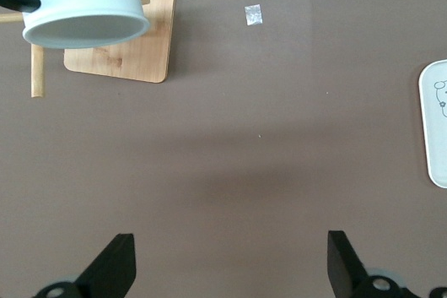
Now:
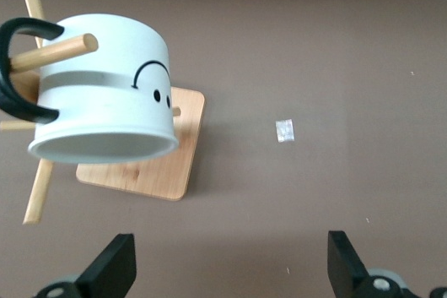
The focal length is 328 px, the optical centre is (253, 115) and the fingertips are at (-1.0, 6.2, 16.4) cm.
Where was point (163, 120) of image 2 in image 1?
[132, 2]
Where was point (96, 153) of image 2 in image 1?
[79, 36]
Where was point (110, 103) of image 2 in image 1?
out of view
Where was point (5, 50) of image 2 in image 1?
out of view
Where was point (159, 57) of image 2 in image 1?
out of view
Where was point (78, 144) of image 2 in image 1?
[62, 28]
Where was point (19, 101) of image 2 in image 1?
out of view
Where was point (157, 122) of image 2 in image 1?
[126, 5]
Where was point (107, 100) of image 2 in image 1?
out of view
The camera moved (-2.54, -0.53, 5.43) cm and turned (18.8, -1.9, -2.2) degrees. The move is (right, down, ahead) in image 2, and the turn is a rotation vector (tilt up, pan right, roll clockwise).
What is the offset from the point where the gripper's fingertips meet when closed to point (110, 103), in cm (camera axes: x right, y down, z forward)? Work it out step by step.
In image 1: out of view, so can't triangulate
Estimated depth ≈ 20.0 cm
Right of the camera = (x − centre x) × depth / focal length = (110 − 253) × 20.0 / 328 = -8.7 cm
Down from the camera = (y − centre y) × depth / focal length = (103 − 115) × 20.0 / 328 = -0.7 cm
From the fingertips = (right, down, depth) − fingertips = (-8.7, -0.7, 20.0) − (-1.0, 6.2, 16.4) = (-7.7, -6.9, 3.6) cm
Would the fingertips close on that exact spot? no
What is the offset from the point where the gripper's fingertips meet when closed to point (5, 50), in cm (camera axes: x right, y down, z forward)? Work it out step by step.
In image 1: out of view, so can't triangulate
Estimated depth ≈ 17.5 cm
Right of the camera ≈ -13.4 cm
Down from the camera ≈ -3.6 cm
From the fingertips = (right, down, depth) − fingertips = (-13.4, -3.6, 17.5) − (-1.0, 6.2, 16.4) = (-12.4, -9.8, 1.1) cm
Would the fingertips close on that exact spot? no
